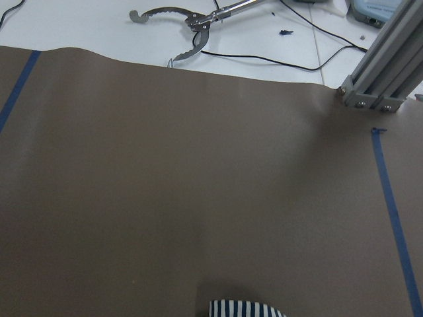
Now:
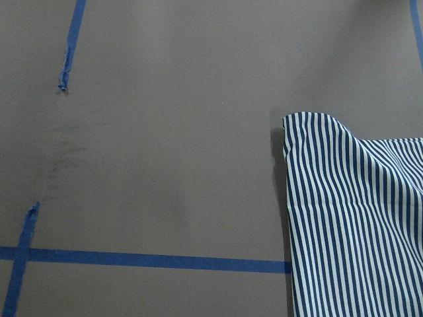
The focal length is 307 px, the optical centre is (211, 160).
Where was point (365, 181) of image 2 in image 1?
out of view
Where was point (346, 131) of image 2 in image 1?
out of view
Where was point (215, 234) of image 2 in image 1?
out of view
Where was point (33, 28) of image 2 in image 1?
out of view
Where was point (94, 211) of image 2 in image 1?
out of view
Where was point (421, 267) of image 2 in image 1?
out of view
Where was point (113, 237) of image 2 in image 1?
out of view
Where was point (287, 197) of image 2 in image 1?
out of view
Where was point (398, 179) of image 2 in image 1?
out of view
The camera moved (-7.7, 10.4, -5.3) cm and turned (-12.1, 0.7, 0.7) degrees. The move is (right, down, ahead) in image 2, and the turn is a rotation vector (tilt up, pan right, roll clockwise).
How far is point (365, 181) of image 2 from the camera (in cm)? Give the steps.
Same point in image 1: out of view, so can't triangulate
Estimated depth ≈ 29.5 cm
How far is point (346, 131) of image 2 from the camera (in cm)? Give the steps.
Same point in image 1: out of view, so can't triangulate
Estimated depth ≈ 30.1 cm
